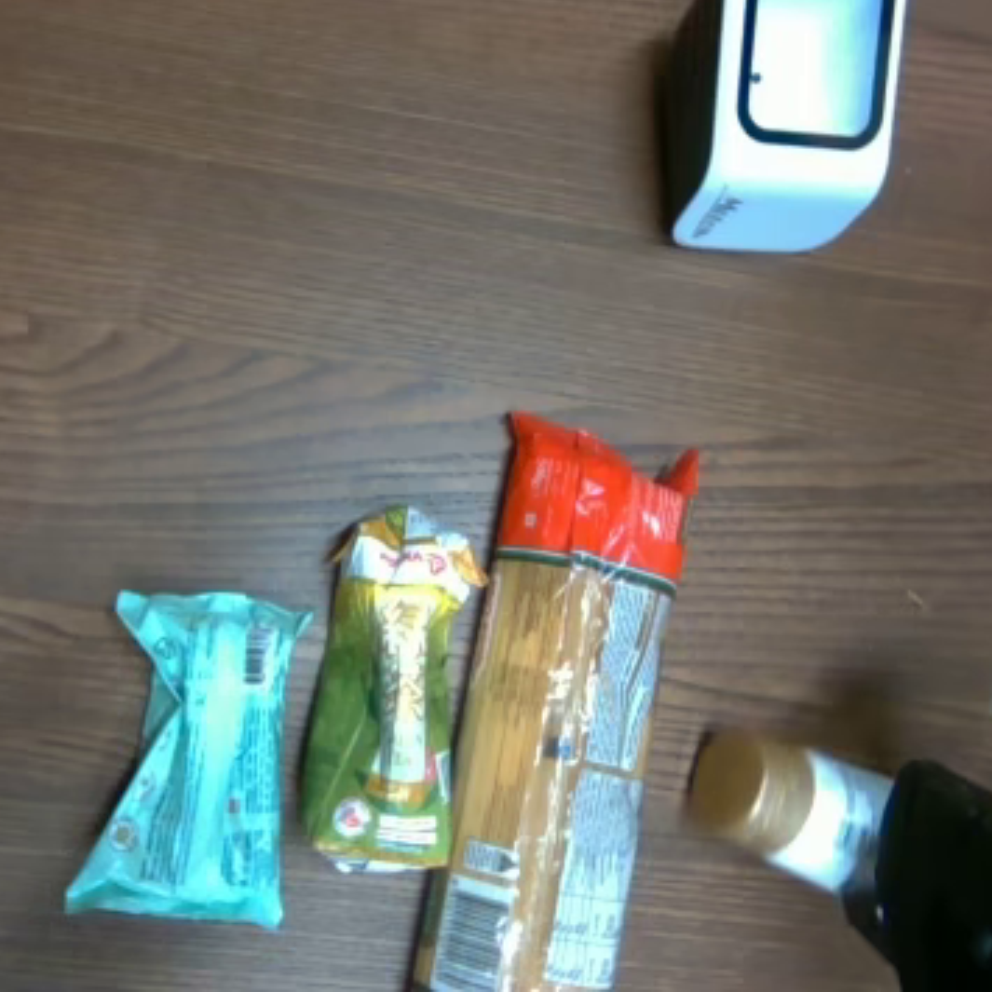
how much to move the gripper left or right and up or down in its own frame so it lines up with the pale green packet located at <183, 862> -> You'd move 3.0 inches to the left and 7.9 inches down.
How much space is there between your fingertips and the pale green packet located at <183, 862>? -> I estimate 10.9 inches.
